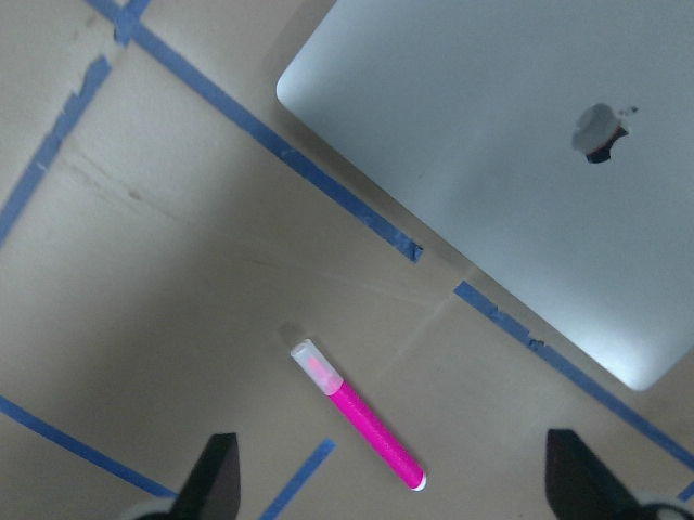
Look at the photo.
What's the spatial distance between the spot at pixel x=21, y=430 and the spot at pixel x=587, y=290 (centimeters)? 37.7
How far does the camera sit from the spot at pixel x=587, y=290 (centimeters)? 31.3
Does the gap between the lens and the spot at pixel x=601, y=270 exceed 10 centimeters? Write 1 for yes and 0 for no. 1
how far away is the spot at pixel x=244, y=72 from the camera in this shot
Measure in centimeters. 27.5
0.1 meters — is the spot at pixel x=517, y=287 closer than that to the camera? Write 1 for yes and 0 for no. 0
